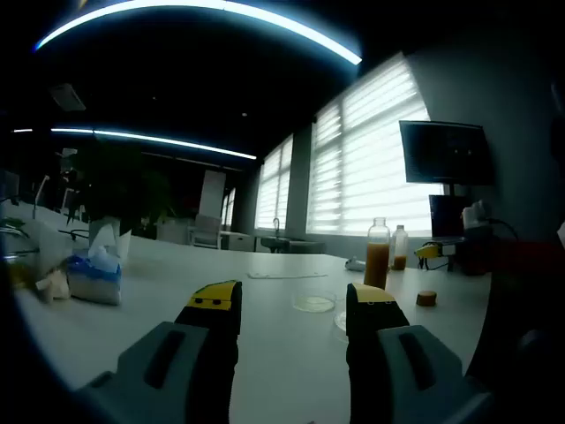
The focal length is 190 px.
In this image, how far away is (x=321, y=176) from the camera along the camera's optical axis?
8.004 feet

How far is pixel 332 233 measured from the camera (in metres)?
2.074

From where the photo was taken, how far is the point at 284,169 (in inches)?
141.61

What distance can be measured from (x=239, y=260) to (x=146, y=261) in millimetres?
448

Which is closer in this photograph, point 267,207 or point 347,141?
point 347,141

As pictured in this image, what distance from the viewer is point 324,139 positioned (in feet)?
8.236

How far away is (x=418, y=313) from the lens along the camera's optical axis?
0.858ft

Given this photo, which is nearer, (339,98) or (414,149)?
(414,149)

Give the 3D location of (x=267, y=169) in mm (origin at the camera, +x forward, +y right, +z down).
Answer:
(4503, -530, -841)

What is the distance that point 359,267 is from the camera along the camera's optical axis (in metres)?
0.752

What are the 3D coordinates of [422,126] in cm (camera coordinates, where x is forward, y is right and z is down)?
(81.2, 77.6, -44.5)

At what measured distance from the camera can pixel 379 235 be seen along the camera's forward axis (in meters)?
0.455

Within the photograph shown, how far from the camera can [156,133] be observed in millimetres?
3135

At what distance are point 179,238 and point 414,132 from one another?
2897mm

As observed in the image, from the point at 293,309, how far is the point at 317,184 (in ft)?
7.348

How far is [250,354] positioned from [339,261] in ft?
3.120

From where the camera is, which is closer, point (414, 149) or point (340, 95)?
point (414, 149)
